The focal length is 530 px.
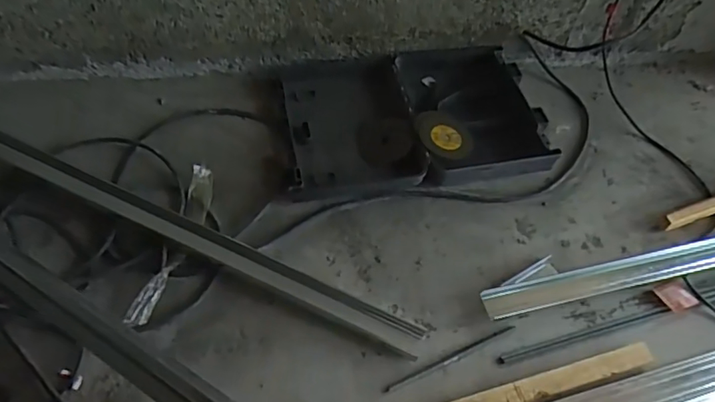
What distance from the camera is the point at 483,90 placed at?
105.2 centimetres

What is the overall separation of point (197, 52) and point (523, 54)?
2.237 ft

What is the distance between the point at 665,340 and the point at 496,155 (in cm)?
39.5

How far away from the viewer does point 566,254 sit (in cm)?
91.1

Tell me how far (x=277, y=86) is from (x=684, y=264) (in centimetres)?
80.6

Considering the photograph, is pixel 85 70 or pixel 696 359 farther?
pixel 85 70

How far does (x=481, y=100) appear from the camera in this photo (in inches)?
40.80

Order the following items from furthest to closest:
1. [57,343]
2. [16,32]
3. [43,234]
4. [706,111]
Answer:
[706,111]
[16,32]
[43,234]
[57,343]

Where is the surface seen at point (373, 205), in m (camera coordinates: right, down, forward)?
(0.028, 0.009, 0.948)

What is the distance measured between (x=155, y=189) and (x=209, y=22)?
1.096ft

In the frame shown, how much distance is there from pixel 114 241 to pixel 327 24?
55.7 centimetres

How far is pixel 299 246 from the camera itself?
88.9cm

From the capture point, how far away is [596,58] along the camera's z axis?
116.4cm

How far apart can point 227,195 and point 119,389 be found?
13.50 inches

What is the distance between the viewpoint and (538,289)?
865 millimetres

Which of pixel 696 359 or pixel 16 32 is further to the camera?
pixel 16 32

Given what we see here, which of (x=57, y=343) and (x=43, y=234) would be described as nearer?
(x=57, y=343)

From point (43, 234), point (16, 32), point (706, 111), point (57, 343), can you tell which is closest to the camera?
point (57, 343)

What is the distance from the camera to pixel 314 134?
39.25 inches

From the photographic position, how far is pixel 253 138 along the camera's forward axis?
0.991m

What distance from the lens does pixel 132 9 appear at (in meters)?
0.965

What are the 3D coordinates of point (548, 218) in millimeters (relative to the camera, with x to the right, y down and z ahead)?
(341, 32, 954)

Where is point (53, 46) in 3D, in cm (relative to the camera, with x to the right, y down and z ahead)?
(-57.3, -29.2, 100.6)
